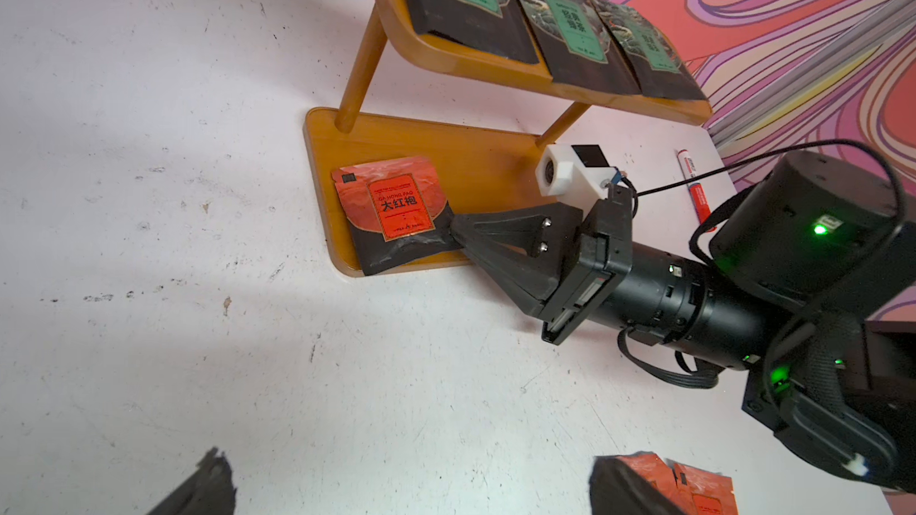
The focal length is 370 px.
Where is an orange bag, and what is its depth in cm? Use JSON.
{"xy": [396, 209], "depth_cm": 27.1}
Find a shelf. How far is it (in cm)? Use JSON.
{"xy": [452, 148], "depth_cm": 35.2}
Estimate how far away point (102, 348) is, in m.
0.18
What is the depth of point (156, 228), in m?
0.22
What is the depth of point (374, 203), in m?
0.27
